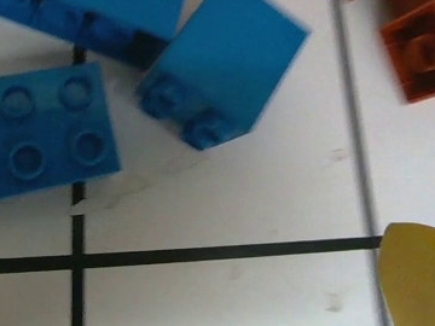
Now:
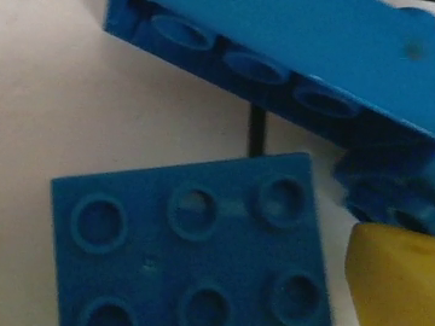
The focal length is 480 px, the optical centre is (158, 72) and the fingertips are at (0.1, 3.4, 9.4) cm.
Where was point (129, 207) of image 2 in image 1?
out of view
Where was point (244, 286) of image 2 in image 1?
[54, 142]
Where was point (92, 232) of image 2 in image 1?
out of view
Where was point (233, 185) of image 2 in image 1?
[45, 84]
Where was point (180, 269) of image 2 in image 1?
[10, 137]
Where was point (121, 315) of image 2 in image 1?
out of view
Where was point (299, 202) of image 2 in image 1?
[90, 89]
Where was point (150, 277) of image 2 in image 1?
out of view
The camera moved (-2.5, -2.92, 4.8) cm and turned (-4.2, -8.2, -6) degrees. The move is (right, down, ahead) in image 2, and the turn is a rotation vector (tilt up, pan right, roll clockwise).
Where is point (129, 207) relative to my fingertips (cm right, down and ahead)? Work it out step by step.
In image 1: out of view, so can't triangulate
Depth by eye ≈ 8.2 cm
Right of the camera = (x - centre x) * depth / focal length = (129 - 158) * 8.2 / 480 = -0.5 cm
Down from the camera = (y - centre y) * depth / focal length = (207 - 72) * 8.2 / 480 = 2.3 cm
From the fingertips = (right, down, depth) - fingertips = (-0.5, 2.3, 8.2) - (0.1, 3.4, 9.4) = (-0.6, -1.1, -1.2) cm
Would the fingertips close on that exact spot? maybe
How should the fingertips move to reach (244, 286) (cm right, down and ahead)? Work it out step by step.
In image 1: (54, 142)
Lens distortion: small
Without the rotation = (54, 142) rotated by (4.2, 8.2, 6) degrees = (120, 98)
Shift in y = 98 - 286 = -188 px
Pixels from centre = 98 - 72 = 26 px
Depth = (focal length * move down - pixels from centre * move ahead) / shift = (480 * (-2.92) - 26 * 4.8) / (-188) = (-1401.6 - 124.8) / (-188) = -1526.4 / (-188) = 8.1 cm
Right of the camera = (x - centre x) * depth / focal length = (244 - 158) * 8.1 / 480 = 1.5 cm
Down from the camera = (y - centre y) * depth / focal length = (286 - 72) * 8.1 / 480 = 3.6 cm
From the fingertips = (right, down, depth) - fingertips = (1.5, 3.6, 8.1) - (0.1, 3.4, 9.4) = (1.4, 0.2, -1.3) cm
Would the fingertips close on that exact spot? yes
